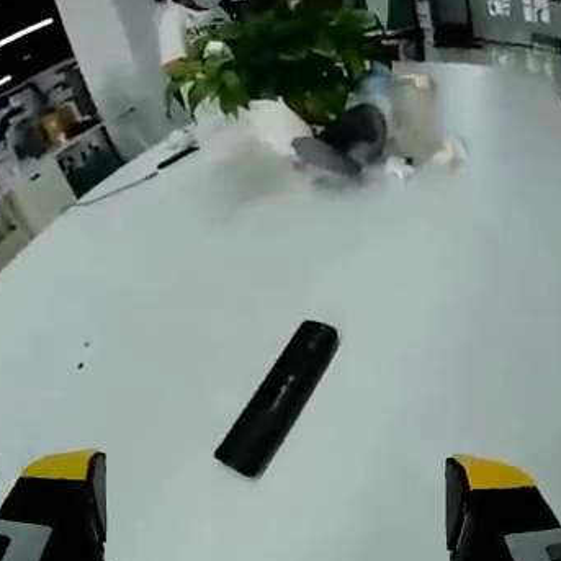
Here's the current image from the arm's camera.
Prompt: Flicking between left and right images of a stereo camera here, which would appear to jump more: the leafy green plant or the long black remote control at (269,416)?
Response: the long black remote control

Prompt: To stretch a string straight from the camera to one object, which needs the longer string, the long black remote control or the leafy green plant?
Response: the leafy green plant

